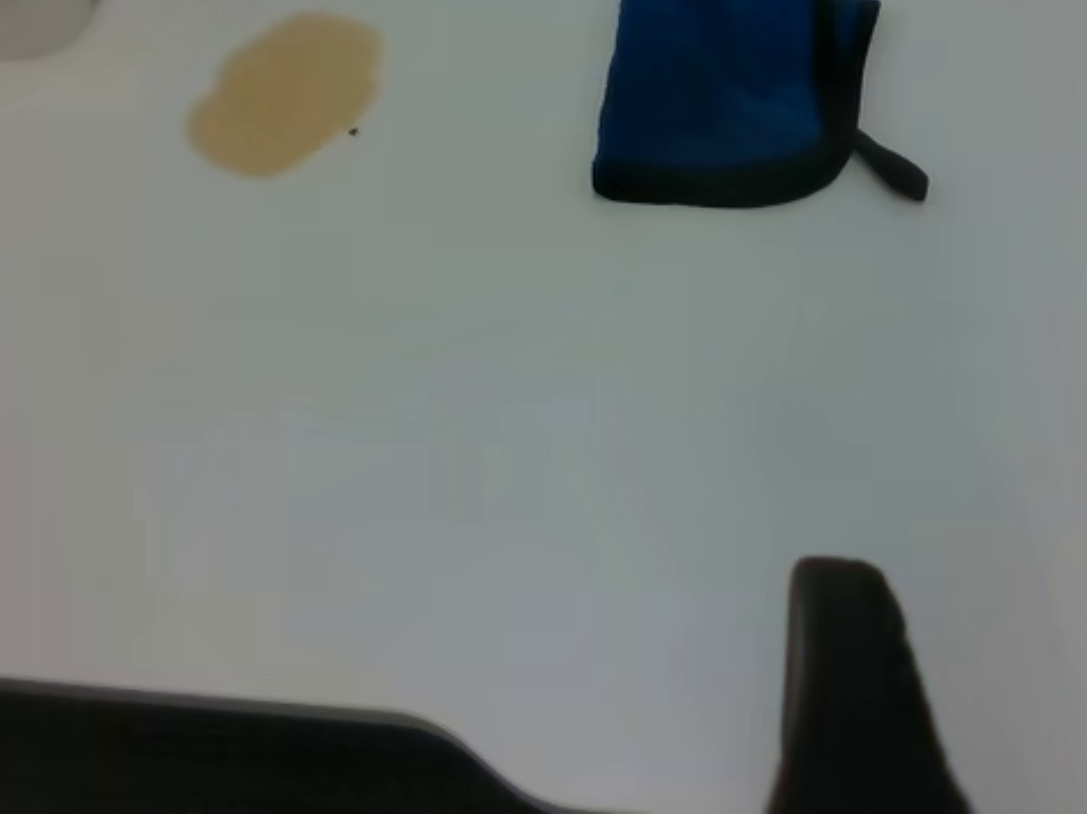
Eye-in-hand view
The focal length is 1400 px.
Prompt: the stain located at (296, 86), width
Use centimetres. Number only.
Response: 9.5

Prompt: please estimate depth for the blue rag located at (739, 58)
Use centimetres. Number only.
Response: 59.6

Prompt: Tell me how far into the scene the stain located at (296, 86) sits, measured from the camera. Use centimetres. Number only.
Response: 62.3

